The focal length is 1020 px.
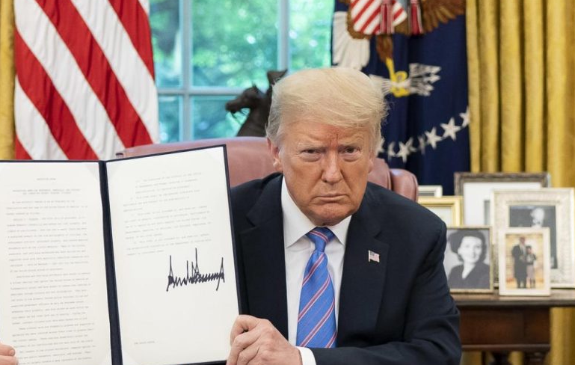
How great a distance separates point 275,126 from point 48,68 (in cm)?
170

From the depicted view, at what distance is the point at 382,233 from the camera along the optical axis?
2143 millimetres

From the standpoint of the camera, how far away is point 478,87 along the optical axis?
3715 millimetres

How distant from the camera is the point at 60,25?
11.9 feet

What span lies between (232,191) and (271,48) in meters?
1.88

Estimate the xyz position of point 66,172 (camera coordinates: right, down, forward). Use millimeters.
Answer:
(-400, -19, 1832)

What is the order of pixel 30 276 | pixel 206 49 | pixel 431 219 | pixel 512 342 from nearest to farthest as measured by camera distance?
pixel 30 276
pixel 431 219
pixel 512 342
pixel 206 49

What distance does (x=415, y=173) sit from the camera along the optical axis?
3762 millimetres

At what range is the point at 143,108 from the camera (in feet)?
12.0

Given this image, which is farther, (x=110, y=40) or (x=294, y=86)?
(x=110, y=40)

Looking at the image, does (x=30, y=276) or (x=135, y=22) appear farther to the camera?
(x=135, y=22)

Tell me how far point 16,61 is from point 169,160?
1875mm

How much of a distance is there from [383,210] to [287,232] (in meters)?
0.21

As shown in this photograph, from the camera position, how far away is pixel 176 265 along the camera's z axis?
6.17 feet

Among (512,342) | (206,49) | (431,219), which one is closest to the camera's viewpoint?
(431,219)

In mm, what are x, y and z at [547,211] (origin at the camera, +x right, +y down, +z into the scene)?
(857, 96, 3393)

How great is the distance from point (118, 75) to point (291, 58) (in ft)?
2.42

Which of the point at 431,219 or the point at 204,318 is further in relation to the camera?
the point at 431,219

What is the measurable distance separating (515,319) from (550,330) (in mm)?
169

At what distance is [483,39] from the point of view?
372 cm

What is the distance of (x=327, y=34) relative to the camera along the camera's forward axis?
13.2 ft

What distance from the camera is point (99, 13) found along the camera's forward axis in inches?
144

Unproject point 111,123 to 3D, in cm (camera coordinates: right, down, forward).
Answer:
(-64, -21, 365)
